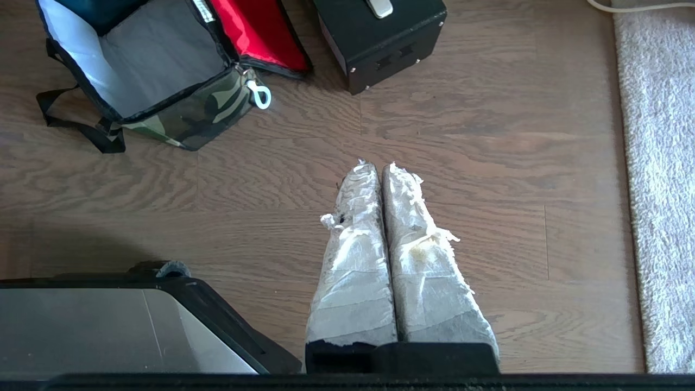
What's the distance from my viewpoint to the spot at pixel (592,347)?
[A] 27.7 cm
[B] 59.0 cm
B
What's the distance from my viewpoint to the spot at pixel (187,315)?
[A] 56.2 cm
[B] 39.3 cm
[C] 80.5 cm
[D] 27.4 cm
B
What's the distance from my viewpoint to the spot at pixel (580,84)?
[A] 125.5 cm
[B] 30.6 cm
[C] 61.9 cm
C
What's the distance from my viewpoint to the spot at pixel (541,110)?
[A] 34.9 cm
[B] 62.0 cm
B
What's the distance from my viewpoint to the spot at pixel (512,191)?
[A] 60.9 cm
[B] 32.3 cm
A
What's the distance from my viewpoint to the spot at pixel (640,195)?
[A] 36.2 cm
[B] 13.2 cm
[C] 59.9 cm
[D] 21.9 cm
C
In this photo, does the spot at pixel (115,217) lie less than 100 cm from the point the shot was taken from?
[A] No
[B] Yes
B
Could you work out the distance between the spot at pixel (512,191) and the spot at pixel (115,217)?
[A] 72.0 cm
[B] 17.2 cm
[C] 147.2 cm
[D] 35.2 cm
A
